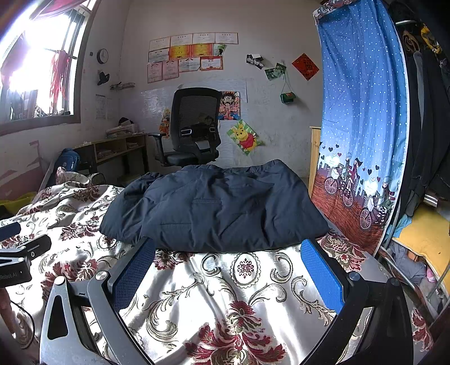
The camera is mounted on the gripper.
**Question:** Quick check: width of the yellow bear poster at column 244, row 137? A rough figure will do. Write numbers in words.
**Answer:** thirty-nine centimetres

